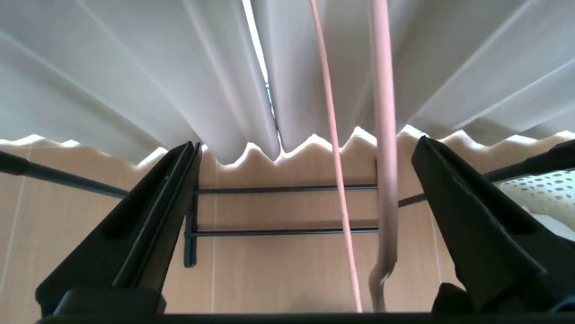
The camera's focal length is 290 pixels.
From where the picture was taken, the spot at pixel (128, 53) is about 548 millimetres away.
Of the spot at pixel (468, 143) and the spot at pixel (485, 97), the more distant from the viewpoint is the spot at pixel (468, 143).
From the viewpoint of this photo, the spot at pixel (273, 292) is 1069 millimetres away.
